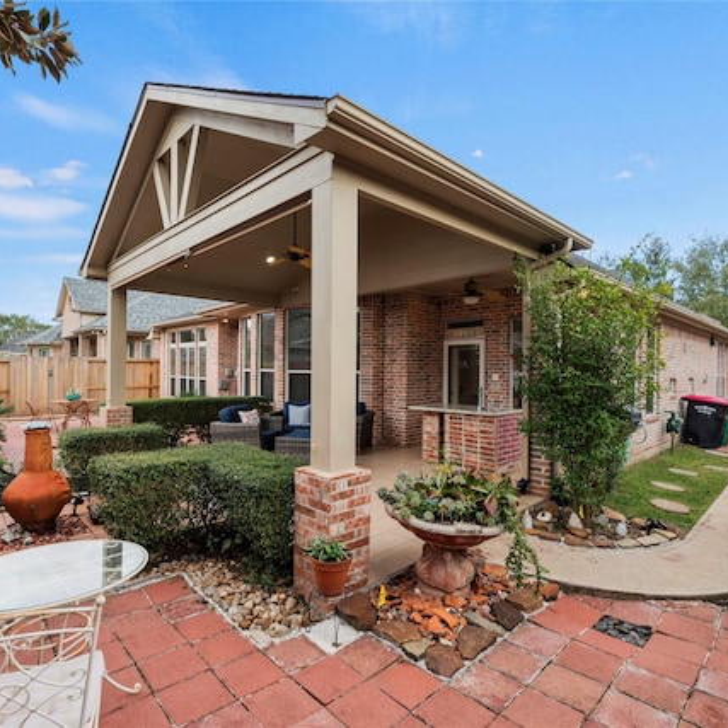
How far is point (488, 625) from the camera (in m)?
2.84
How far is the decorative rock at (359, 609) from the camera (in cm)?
284.2
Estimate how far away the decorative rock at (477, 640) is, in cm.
261.5
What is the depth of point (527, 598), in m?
3.08
